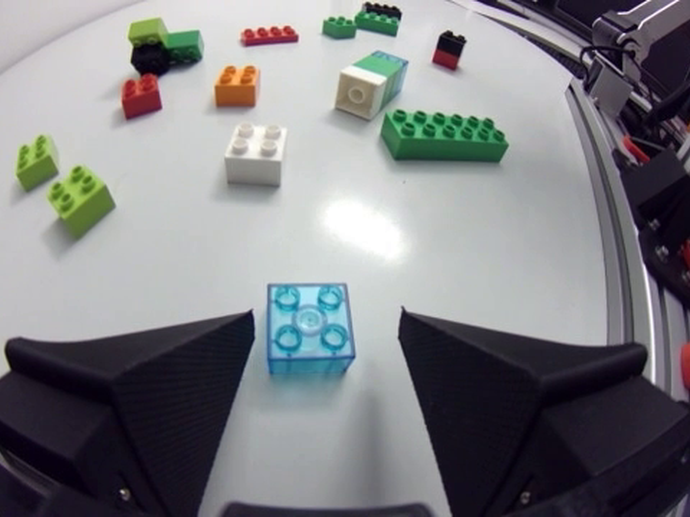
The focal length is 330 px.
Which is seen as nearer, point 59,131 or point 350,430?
point 350,430

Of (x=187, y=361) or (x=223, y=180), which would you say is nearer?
(x=187, y=361)

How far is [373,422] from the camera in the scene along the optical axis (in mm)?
117

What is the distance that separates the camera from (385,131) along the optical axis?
212mm

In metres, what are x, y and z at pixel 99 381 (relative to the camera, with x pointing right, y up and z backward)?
(-0.038, -0.020, -0.038)

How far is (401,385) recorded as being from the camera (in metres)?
0.13

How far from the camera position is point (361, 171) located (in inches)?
7.70

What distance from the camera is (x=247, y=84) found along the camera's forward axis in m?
0.21

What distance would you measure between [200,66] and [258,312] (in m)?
0.26

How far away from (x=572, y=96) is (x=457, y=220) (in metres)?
0.41

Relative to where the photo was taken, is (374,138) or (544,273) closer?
(544,273)

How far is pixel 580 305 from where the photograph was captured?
6.51 inches

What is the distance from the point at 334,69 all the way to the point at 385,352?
26.5 centimetres

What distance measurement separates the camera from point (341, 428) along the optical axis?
0.11m

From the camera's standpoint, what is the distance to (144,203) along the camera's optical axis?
0.512ft

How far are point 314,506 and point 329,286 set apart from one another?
0.09 m

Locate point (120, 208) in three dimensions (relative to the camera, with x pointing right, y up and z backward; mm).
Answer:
(-127, 26, -151)
